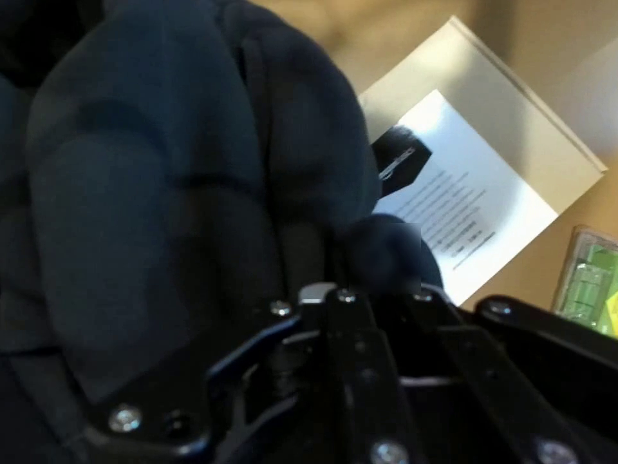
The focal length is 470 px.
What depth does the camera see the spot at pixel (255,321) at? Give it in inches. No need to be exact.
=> 5 in
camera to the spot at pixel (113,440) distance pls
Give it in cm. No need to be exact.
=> 8 cm
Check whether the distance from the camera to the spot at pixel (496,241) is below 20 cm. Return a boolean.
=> false
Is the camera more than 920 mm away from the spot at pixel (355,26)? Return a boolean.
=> false
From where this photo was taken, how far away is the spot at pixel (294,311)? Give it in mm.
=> 122 mm
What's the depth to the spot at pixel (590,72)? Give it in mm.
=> 422 mm
